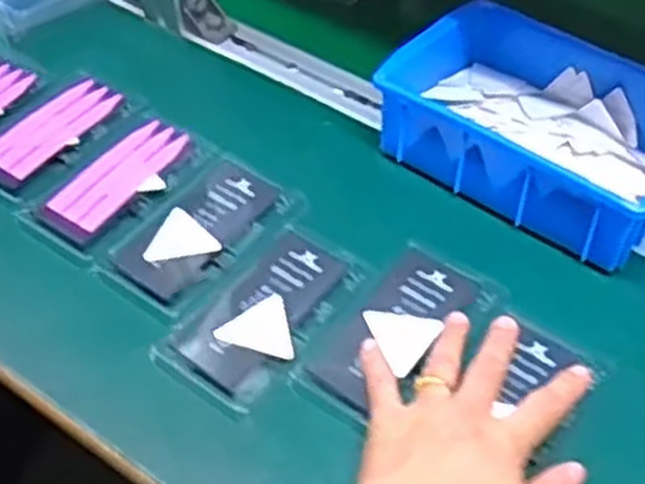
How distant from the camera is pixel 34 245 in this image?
1.903 feet

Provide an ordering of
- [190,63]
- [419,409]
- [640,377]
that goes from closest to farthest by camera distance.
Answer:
[419,409] → [640,377] → [190,63]

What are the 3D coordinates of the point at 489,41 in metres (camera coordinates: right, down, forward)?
(0.124, -0.148, 0.670)

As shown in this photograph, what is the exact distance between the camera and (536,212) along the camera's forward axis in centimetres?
57.1

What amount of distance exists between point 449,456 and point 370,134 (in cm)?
27.8

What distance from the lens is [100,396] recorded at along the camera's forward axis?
1.681ft

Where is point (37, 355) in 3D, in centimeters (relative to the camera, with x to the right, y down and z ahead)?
(-16.6, 6.6, 53.0)

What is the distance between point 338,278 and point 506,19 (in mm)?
244

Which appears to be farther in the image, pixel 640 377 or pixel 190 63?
pixel 190 63

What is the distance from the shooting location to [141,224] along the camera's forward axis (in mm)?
590

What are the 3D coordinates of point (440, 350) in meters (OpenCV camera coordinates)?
(0.065, 0.060, 0.500)

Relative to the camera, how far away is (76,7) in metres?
0.759

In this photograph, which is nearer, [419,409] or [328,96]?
[419,409]

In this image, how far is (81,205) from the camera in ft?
1.967

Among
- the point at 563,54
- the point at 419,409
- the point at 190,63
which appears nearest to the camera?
the point at 419,409

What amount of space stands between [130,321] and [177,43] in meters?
0.280

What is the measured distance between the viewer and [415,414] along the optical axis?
462 millimetres

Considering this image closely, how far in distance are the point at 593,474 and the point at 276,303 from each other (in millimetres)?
203

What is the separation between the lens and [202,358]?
52.6cm

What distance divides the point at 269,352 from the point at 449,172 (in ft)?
0.579

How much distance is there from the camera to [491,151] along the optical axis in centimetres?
56.2

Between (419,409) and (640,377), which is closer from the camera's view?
(419,409)

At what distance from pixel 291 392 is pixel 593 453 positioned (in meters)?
0.168
